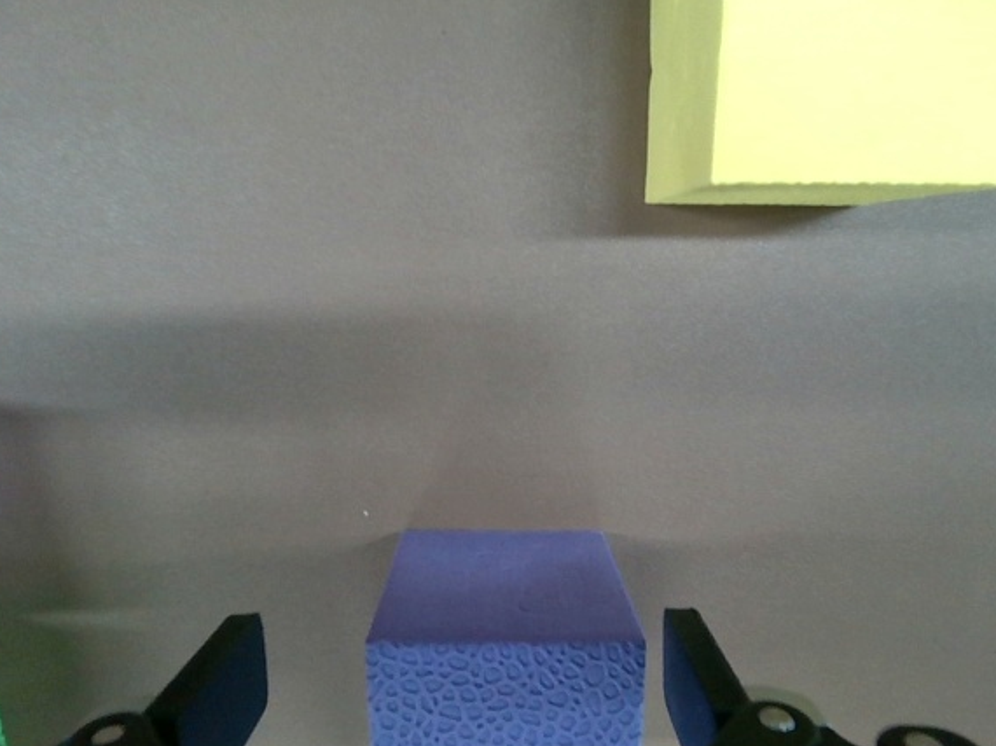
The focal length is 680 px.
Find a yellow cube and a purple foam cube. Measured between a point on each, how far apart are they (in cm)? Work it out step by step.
Yellow cube: pixel (822, 77), depth ≈ 12.4 cm
Purple foam cube: pixel (507, 643), depth ≈ 14.6 cm
Difference across the image ≈ 12.7 cm
Depth difference = 14.6 − 12.4 = 2.2 cm
Straight-line distance = √(difference across the image² + depth difference²) = √(12.7² + 2.2²) = 12.9 cm
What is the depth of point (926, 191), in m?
0.141
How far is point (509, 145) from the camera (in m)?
0.181
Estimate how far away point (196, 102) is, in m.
0.179
